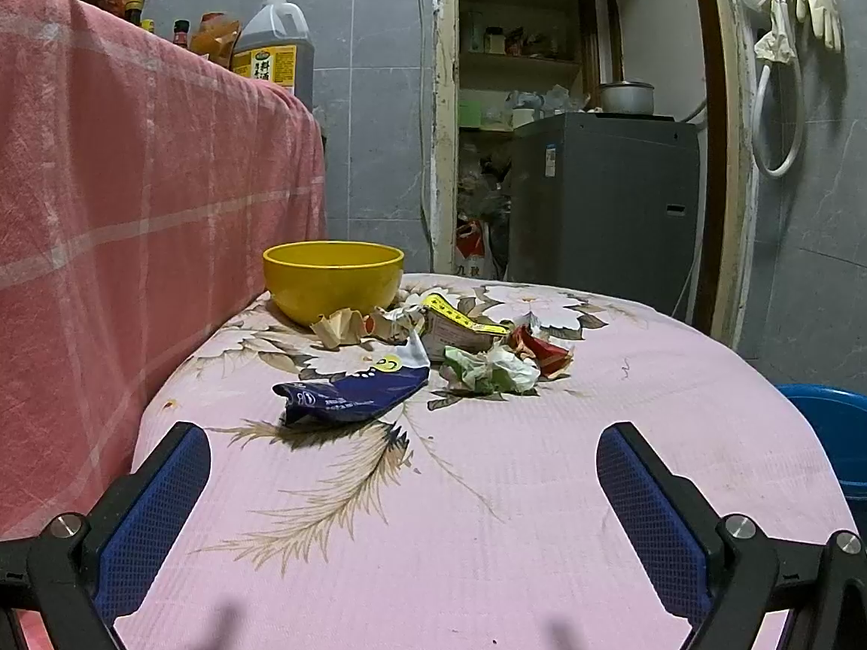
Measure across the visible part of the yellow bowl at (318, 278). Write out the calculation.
True span ~ 12.3 cm
Opposite edges: (266, 285), (400, 277)
Apparent span = sqrt((400 - 266)**2 + (285 - 277)**2) = 134 px
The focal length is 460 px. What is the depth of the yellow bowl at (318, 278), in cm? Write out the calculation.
Depth = focal length * true span / apparent span = 460 * 12.3 / 134 = 42.2 cm
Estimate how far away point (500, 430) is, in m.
0.24
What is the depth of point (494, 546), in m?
0.16
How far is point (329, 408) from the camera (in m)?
0.23
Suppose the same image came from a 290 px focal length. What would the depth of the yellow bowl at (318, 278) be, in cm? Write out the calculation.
Depth = focal length * true span / apparent span = 290 * 12.3 / 134 = 26.6 cm
